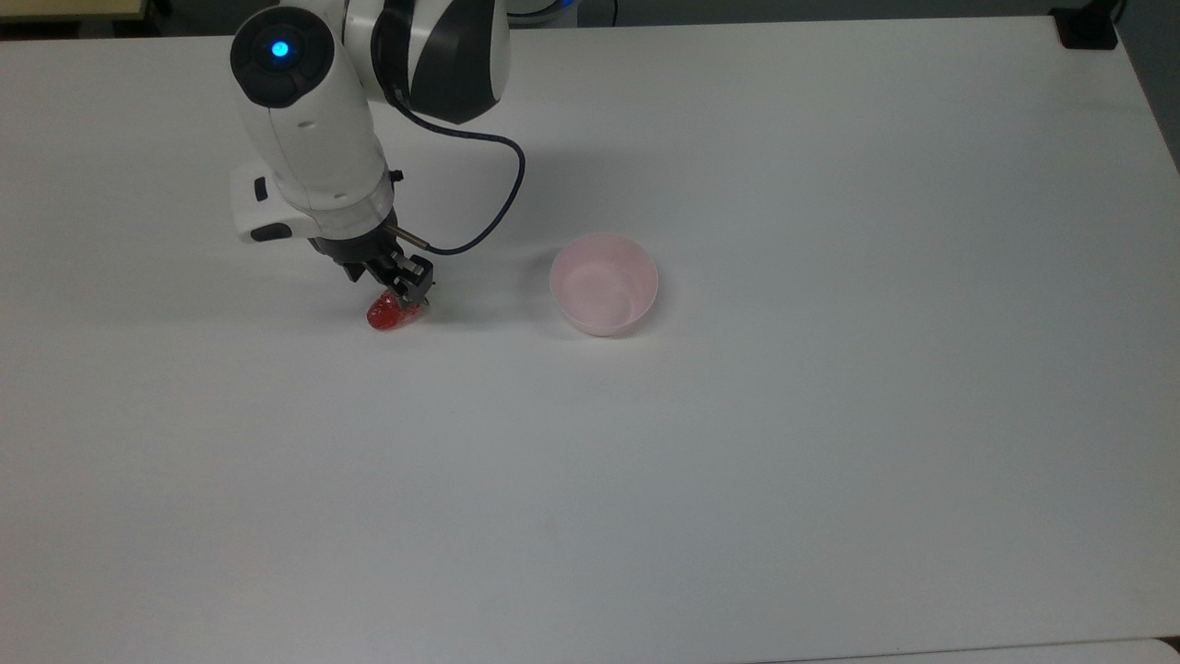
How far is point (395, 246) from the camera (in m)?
0.750
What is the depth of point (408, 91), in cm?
61.7
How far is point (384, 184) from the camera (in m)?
0.662
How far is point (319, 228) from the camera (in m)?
0.667
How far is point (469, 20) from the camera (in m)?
0.589
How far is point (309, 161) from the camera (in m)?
0.579
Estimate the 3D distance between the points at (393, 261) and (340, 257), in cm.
5.0
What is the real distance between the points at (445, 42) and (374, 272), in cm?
25.8
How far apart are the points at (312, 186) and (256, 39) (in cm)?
11.4
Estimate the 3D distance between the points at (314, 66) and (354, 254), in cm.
21.2
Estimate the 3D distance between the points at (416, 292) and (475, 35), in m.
0.266
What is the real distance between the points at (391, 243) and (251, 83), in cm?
22.6
